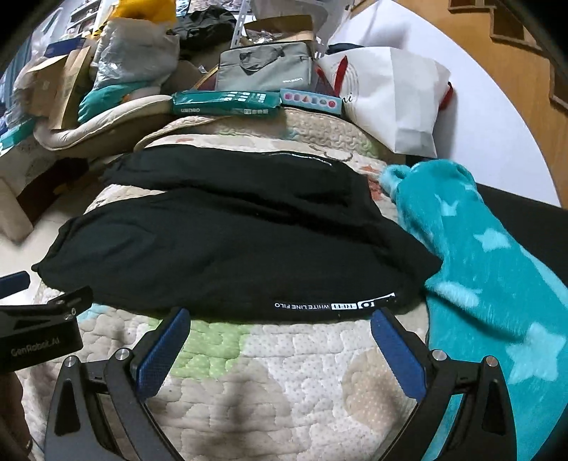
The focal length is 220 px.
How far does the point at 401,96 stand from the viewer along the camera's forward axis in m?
0.419

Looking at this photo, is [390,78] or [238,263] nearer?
[238,263]

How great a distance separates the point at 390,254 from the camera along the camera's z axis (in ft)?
0.825

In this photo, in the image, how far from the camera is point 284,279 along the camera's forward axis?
0.220 meters

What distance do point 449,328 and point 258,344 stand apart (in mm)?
179

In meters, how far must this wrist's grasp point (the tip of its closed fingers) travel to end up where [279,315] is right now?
0.068

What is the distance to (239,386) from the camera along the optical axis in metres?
0.139

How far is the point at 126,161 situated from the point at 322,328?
1.534 ft

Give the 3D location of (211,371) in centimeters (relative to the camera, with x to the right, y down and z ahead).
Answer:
(-5.4, 9.9, 14.4)

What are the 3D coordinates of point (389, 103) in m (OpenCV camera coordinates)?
(0.297, -0.386, 0.448)

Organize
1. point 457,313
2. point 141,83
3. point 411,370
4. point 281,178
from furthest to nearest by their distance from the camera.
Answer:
1. point 141,83
2. point 281,178
3. point 457,313
4. point 411,370

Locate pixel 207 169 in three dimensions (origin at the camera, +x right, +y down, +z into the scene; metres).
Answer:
(-0.118, -0.121, 0.324)

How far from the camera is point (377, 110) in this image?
48.9 cm

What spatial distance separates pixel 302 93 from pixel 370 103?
227 millimetres

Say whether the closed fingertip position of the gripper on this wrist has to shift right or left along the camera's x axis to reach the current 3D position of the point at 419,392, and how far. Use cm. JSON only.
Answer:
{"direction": "right", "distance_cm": 5.0}

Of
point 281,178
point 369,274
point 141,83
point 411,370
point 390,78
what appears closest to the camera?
point 411,370

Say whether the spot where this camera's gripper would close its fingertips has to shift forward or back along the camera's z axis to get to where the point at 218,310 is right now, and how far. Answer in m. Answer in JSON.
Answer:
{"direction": "forward", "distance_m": 0.049}

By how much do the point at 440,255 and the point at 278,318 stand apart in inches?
8.08

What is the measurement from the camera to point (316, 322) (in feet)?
0.651

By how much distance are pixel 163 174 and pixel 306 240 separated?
0.817 feet

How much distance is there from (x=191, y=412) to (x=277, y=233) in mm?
217

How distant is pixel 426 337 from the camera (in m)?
0.182

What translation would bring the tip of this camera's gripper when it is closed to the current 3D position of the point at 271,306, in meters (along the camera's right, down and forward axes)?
(-0.010, 0.019, 0.063)

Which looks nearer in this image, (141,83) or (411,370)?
(411,370)

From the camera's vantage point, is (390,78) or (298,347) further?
(390,78)

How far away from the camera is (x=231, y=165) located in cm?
35.2

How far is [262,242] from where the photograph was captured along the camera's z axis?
25.6cm
